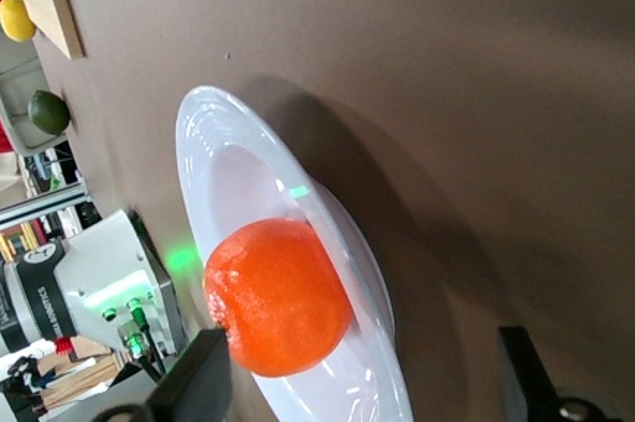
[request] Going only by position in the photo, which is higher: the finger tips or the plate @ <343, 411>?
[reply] The finger tips are higher in the photo.
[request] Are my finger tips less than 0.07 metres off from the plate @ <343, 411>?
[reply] No
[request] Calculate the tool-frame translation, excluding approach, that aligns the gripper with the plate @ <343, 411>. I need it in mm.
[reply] Go 17 millimetres to the left and 94 millimetres down.
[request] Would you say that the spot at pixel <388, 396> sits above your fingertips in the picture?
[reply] No.
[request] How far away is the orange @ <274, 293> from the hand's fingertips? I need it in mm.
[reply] 89 millimetres, roughly.
